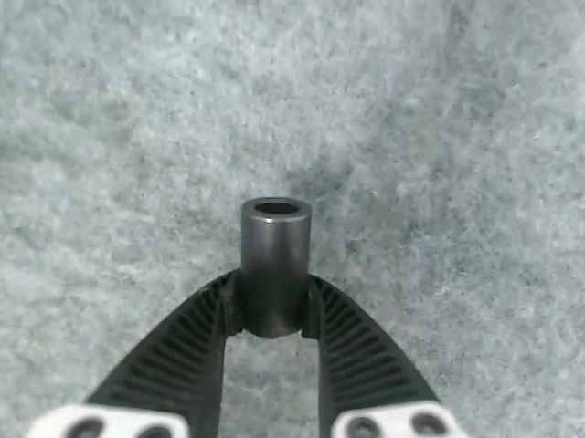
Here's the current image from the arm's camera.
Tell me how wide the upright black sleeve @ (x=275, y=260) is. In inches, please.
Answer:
0.7
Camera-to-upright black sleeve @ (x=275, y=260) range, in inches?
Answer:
4.3
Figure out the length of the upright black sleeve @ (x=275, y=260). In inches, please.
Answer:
1.6
